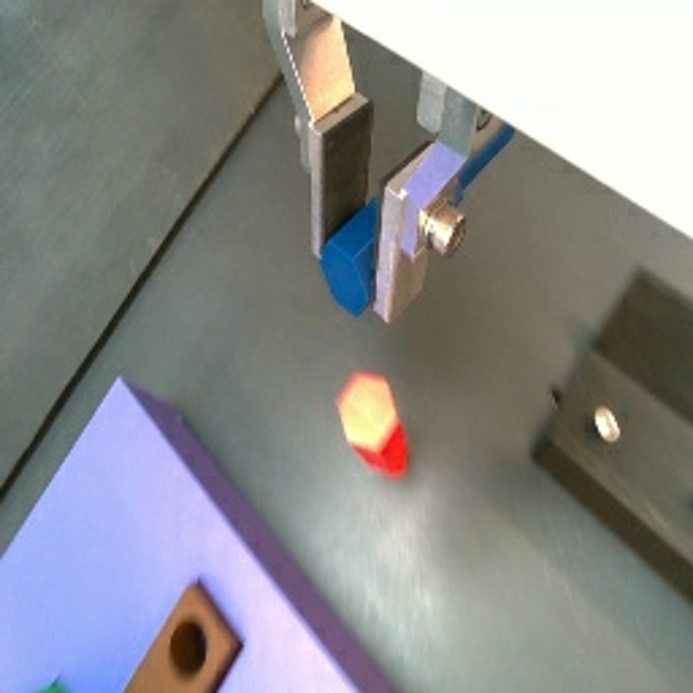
the spot at pixel 464,567 camera depth:
23.1cm
farther from viewpoint the spot at pixel 526,648 vs the spot at pixel 550,31:
The spot at pixel 526,648
the spot at pixel 510,472 depth from viewpoint:
23.7cm
distance from camera to the spot at pixel 559,602:
21.7cm
straight-line distance the spot at pixel 559,602 to the spot at pixel 510,472:
5.3cm
the spot at pixel 548,434 distance to camera:
19.5cm
distance camera to the spot at pixel 453,569:
23.1cm
